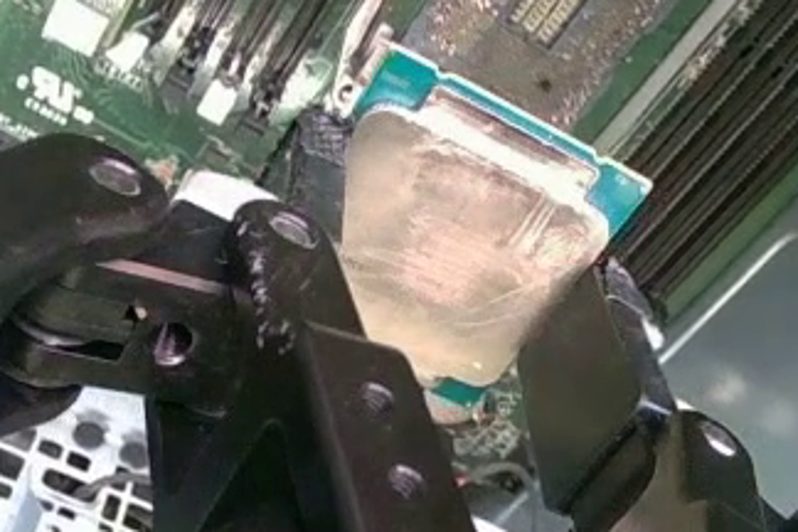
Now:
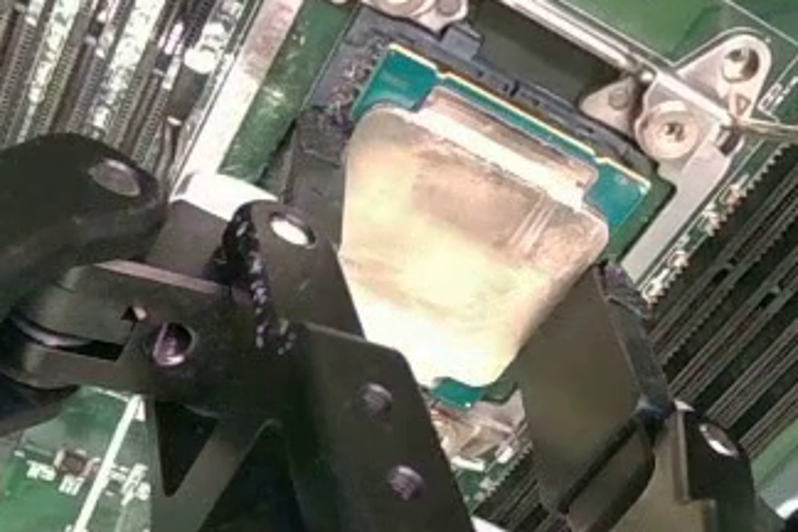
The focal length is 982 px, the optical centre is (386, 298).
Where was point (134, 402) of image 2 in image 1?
hidden
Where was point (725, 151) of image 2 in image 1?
out of view
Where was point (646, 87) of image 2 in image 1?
out of view
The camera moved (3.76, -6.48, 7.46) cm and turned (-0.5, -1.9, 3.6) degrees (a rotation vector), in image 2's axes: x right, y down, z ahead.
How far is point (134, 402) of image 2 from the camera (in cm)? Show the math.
Same point in image 1: hidden, so can't triangulate
Estimated depth ≈ 18.2 cm
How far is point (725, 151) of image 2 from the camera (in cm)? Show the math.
Same point in image 1: out of view, so can't triangulate
Estimated depth ≈ 14.9 cm
